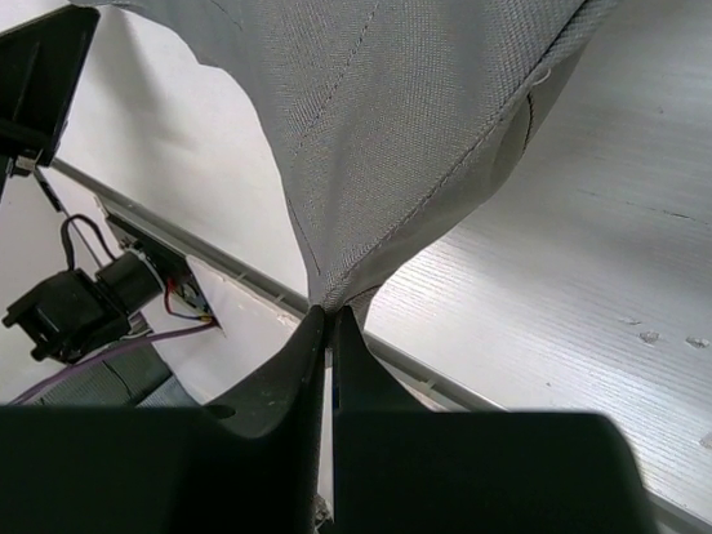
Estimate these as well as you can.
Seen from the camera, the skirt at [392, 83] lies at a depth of 6in.
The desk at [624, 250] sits 7in from the camera.
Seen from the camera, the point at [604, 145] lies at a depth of 6in.
